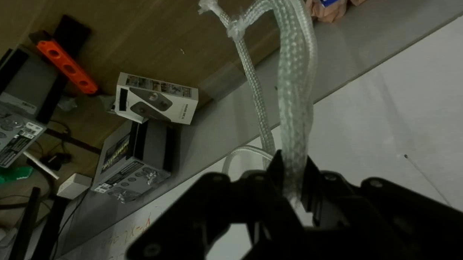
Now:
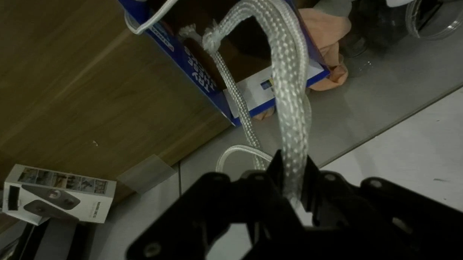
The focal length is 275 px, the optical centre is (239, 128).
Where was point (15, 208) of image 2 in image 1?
[124, 108]
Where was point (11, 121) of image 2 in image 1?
[117, 31]
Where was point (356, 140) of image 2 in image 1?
[437, 24]
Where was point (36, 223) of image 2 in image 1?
[140, 121]
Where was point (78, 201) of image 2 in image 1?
[171, 103]
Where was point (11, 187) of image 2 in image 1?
[121, 89]
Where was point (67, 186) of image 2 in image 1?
[162, 90]
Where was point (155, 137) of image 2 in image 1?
[232, 45]
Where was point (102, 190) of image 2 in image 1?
[188, 95]
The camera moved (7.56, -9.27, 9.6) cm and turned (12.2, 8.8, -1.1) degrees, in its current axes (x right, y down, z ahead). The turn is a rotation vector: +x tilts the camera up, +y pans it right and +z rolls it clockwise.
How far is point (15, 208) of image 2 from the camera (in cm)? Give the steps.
In image 1: (124, 108)
Lens distortion: small
Corrected for the turn = (124, 108) rotated by (-12.2, -8.8, 1.1) degrees = (69, 165)
Parallax in x = 69 - 15 = 54 px
Pixels from centre = 69 - 239 = -170 px
Depth = (focal length * move right - pixels from centre * move ahead) / parallax = (275 * 7.56 - (-170) * 9.6) / 54 = (2079 - (-1632)) / 54 = 3711 / 54 = 68.7 cm
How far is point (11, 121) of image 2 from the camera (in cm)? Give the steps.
In image 1: (117, 31)
Lens distortion: small
Corrected for the turn = (117, 31) rotated by (-12.2, -8.8, 1.1) degrees = (72, 85)
Parallax in x = 72 - 11 = 61 px
Pixels from centre = 72 - 239 = -167 px
Depth = (focal length * move right - pixels from centre * move ahead) / parallax = (275 * 7.56 - (-167) * 9.6) / 61 = (2079 - (-1603.2)) / 61 = 3682.2 / 61 = 60.4 cm
